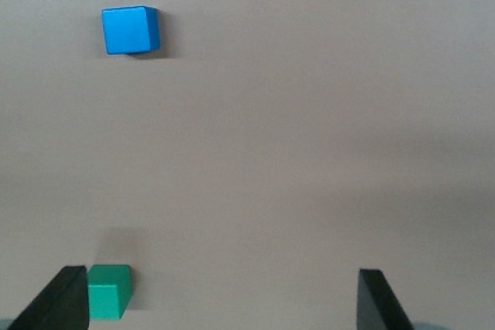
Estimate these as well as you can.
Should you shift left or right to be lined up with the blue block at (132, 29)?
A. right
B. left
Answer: B. left
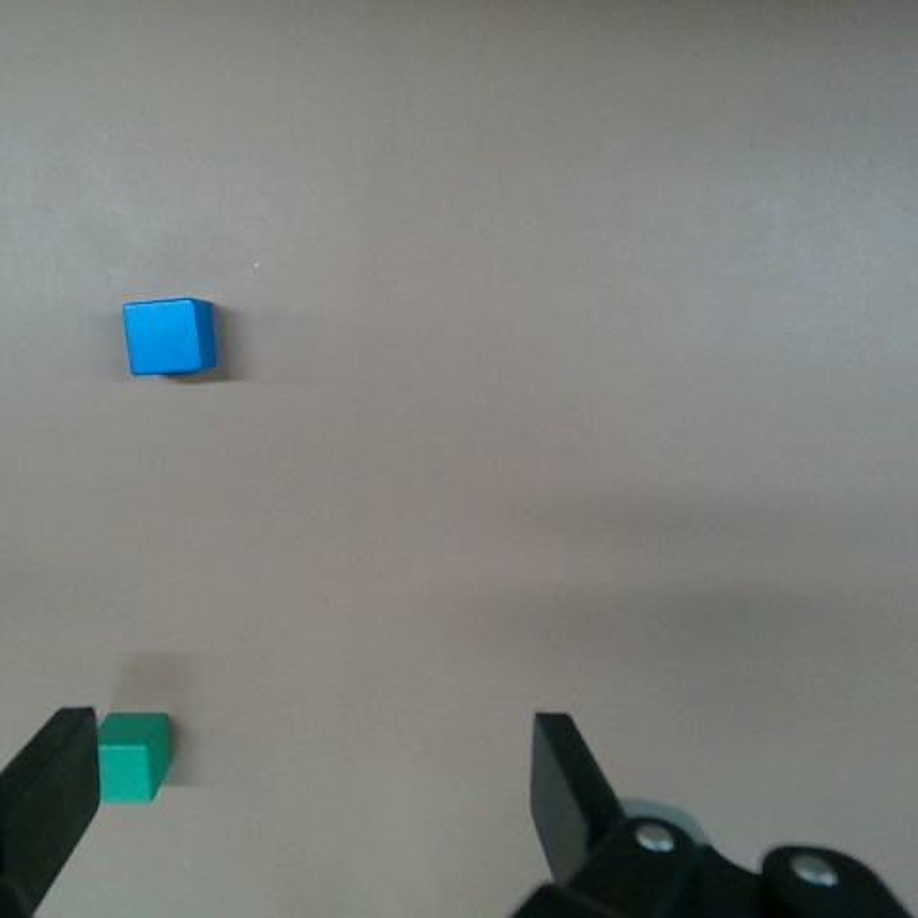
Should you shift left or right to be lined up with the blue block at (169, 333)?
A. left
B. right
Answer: A. left
